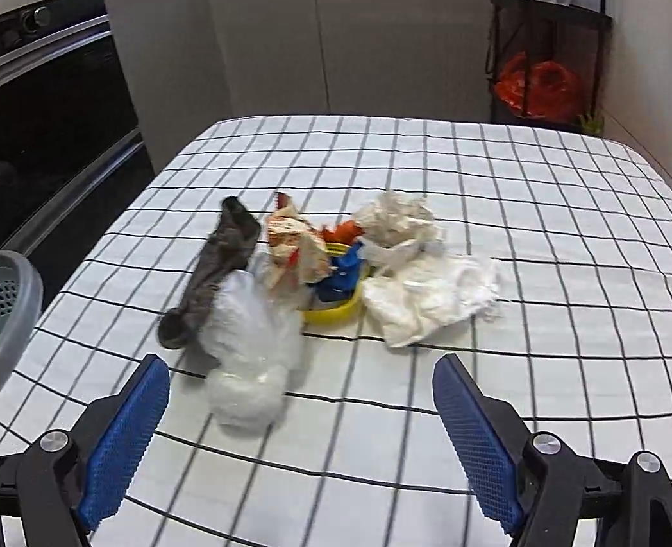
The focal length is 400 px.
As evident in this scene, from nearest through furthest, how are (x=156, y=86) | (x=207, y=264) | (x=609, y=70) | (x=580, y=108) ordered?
1. (x=207, y=264)
2. (x=609, y=70)
3. (x=580, y=108)
4. (x=156, y=86)

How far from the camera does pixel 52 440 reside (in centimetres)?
6.3

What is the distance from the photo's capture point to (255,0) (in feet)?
3.30

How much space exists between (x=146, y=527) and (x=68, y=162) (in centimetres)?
72.0

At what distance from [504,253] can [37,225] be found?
2.415 ft

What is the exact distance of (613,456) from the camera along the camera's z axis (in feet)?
0.57

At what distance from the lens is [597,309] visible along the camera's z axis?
0.840 feet

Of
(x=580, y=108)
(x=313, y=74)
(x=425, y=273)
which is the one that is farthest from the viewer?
(x=313, y=74)

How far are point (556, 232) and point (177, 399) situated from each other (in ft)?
1.14

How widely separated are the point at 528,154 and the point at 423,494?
0.42 metres

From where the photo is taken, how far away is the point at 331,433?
0.21 metres

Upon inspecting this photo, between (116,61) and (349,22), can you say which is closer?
(116,61)

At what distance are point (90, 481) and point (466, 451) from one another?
0.09 meters

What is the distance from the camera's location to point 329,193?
401 millimetres

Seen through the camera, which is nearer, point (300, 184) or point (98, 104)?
point (300, 184)

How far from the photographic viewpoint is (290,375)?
24.2 cm

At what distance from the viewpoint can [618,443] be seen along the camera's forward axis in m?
0.18

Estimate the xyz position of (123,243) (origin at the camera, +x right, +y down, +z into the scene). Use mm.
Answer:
(-219, -31, 366)

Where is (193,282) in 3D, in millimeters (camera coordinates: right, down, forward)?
(-92, 6, 244)

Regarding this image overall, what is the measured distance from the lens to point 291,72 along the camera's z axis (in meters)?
1.17

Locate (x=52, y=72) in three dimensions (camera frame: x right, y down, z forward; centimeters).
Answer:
(-52.7, -38.4, 53.1)

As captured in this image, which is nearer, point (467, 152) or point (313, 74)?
point (467, 152)

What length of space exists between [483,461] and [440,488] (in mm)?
124
